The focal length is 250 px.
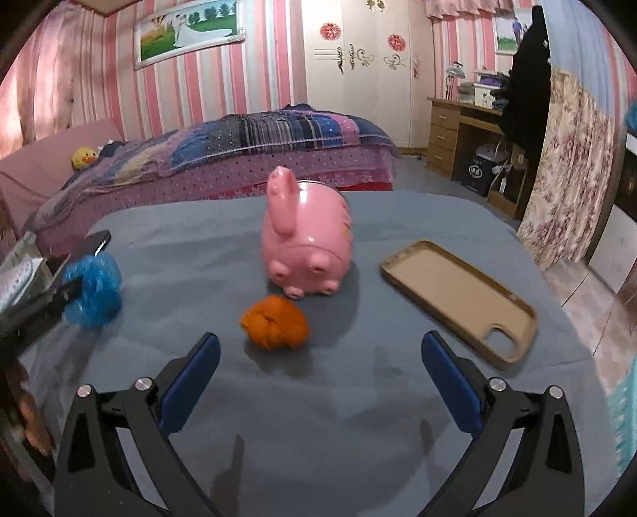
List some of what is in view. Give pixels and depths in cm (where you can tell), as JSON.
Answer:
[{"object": "tan phone case", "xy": [457, 298], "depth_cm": 18.1}, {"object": "pink pig-shaped cup", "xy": [306, 242], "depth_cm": 16.4}, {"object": "light-blue basket", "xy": [625, 414]}, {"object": "orange peel", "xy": [275, 321], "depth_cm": 15.5}]

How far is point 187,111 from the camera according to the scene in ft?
6.945

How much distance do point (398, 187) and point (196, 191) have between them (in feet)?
4.548

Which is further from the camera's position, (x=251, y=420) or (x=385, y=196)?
(x=385, y=196)

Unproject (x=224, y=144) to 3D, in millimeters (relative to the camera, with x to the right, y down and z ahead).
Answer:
(-399, -493, 897)

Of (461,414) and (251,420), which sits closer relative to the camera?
(461,414)

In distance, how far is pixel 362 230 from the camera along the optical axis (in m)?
0.267

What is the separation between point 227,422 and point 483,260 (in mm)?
268

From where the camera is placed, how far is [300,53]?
188.5cm

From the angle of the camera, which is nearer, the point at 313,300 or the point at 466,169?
the point at 313,300

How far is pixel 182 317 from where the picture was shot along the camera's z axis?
0.181m

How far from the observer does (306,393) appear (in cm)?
13.3

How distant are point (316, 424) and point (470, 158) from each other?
2227mm

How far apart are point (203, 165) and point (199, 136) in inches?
10.62

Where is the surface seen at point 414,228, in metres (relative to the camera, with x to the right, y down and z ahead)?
(0.109, -0.037, 0.265)

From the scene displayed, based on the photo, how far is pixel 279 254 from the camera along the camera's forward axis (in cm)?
16.9

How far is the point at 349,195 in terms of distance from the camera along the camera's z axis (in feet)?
1.079

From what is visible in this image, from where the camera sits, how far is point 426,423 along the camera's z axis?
110 millimetres
